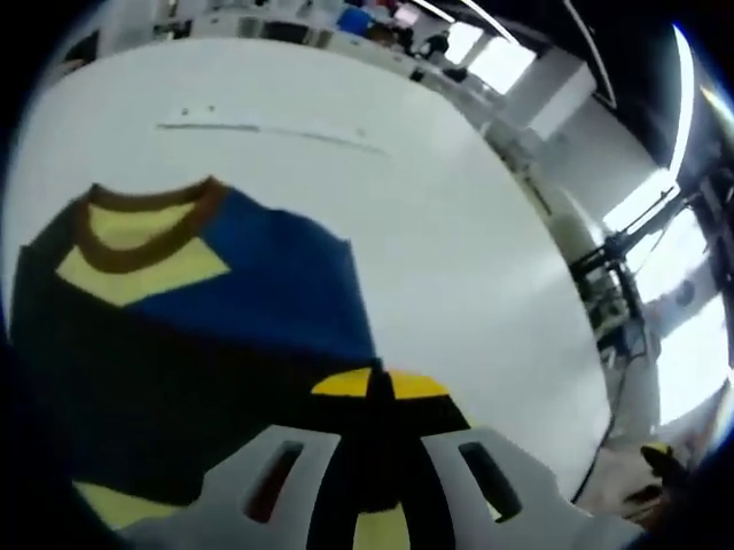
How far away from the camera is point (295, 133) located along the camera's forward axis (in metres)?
0.230

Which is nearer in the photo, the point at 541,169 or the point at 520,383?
the point at 520,383

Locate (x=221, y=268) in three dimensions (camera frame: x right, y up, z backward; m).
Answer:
(-0.094, 0.000, -0.127)

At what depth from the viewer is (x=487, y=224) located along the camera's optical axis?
1.048 ft

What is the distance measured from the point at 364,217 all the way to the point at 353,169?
68mm

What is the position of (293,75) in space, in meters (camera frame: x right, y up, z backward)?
(-0.153, 0.352, -0.319)

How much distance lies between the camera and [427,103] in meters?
0.556

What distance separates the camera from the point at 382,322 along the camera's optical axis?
167 millimetres

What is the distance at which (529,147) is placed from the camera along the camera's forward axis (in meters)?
2.530

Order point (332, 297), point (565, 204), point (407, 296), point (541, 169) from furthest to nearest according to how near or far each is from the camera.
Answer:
point (541, 169)
point (565, 204)
point (407, 296)
point (332, 297)

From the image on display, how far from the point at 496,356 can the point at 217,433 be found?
8.86 inches

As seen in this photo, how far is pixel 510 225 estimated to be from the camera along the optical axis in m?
0.364

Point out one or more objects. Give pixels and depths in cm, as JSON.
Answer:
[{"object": "navy-and-yellow knit garment", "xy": [218, 309], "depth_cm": 11.4}]

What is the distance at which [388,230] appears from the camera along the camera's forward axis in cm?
21.4

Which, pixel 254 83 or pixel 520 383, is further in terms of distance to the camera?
pixel 254 83

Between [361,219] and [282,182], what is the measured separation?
7.6cm

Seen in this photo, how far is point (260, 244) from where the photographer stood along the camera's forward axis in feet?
0.482

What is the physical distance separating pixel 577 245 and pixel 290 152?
2031mm
